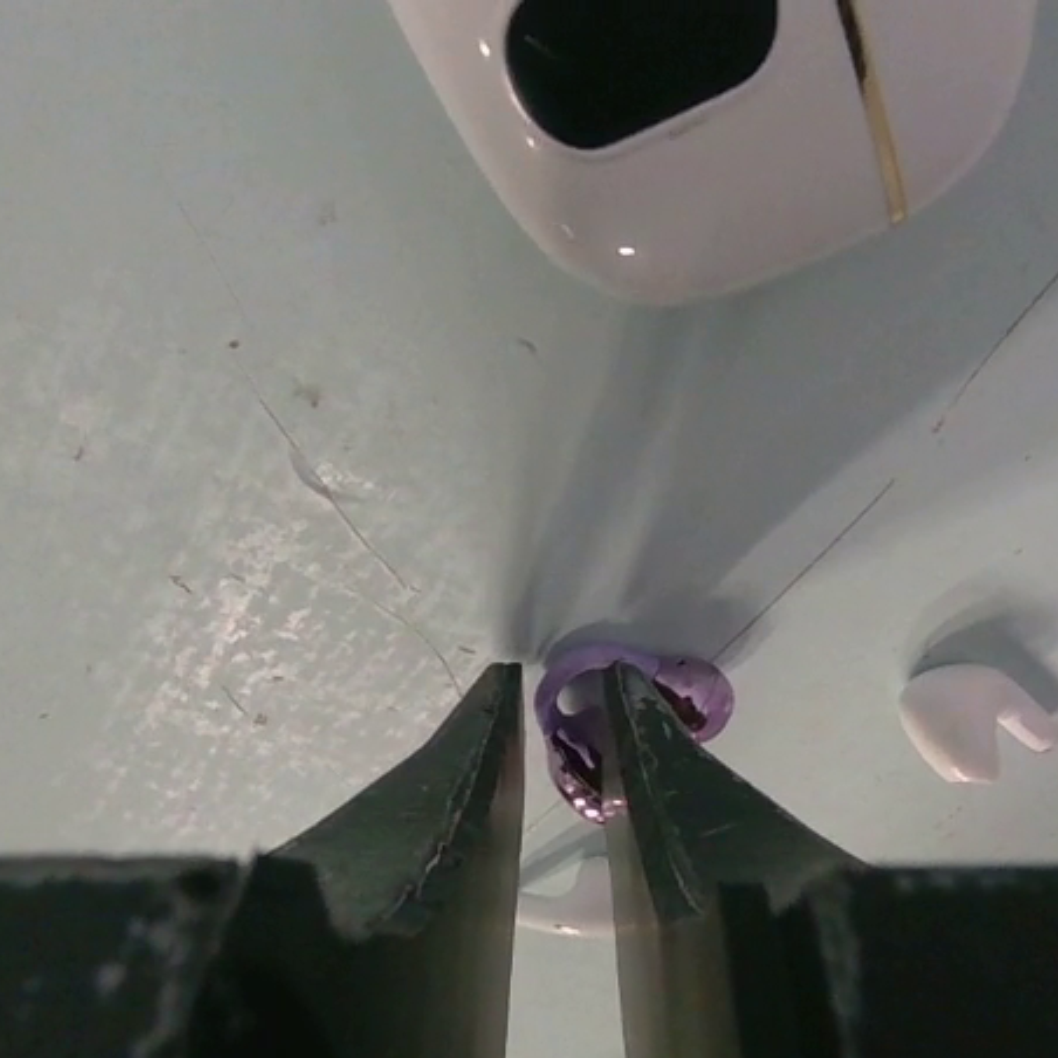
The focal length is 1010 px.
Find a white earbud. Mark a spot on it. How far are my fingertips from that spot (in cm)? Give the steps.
Where the fingertips would meet: at (561, 682), depth ≈ 14.9 cm
White earbud: at (960, 701), depth ≈ 15.1 cm
Ahead = object depth - fingertip depth = 15.1 - 14.9 = 0.2 cm
Right of the fingertips ≈ 6.0 cm
Down from the fingertips ≈ 0.3 cm
Straight-line distance = √(ahead² + right² + down²) = √(0.2² + 6.0² + 0.3²) = 6.0 cm
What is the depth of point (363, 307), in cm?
10.9
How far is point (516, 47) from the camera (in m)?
0.070
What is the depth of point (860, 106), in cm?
7.3
